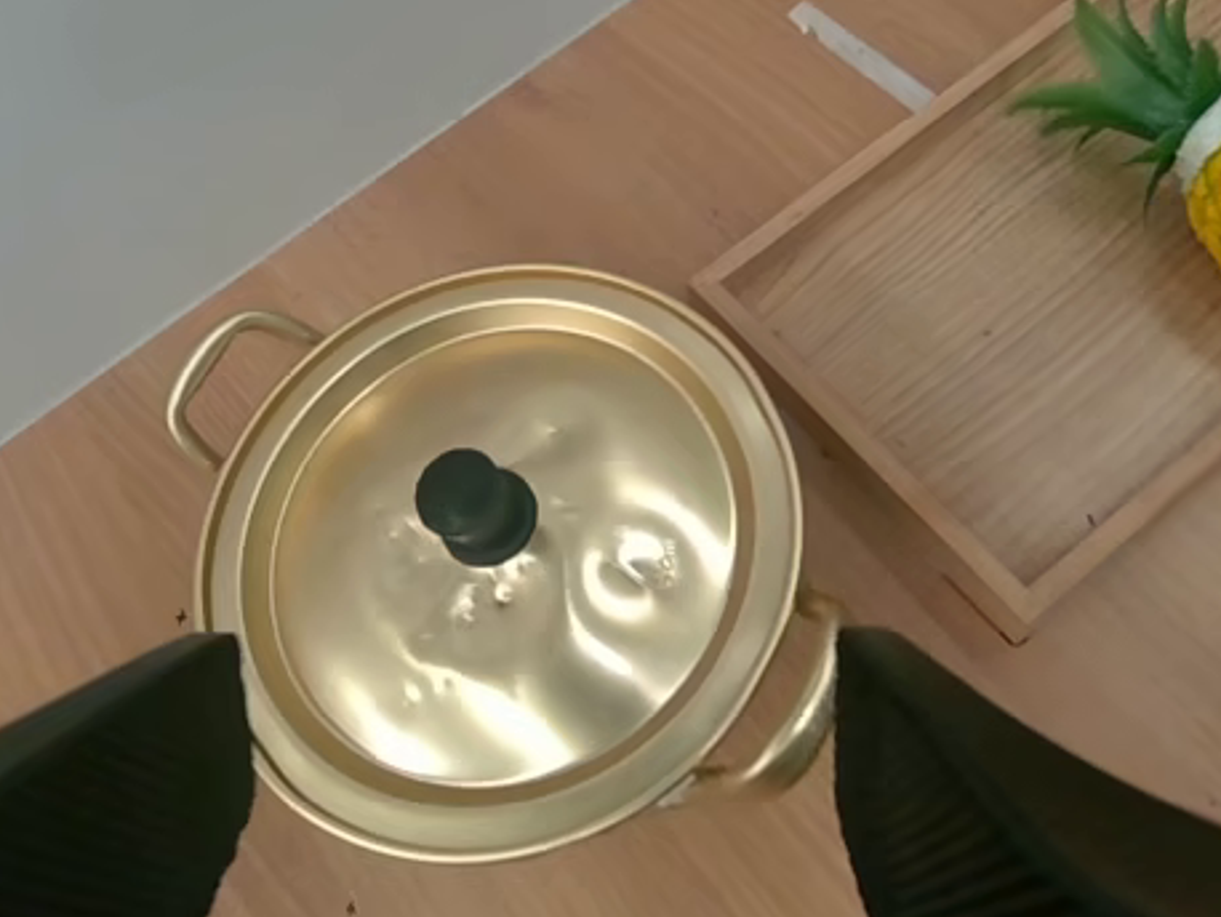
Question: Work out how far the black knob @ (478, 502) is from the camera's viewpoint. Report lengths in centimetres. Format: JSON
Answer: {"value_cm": 26}

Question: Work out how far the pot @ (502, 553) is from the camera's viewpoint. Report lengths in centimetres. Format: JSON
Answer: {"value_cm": 27}

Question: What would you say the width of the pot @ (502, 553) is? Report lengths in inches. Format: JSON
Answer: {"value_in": 7}

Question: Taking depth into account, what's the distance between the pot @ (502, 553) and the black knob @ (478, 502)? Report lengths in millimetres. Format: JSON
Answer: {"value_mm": 22}

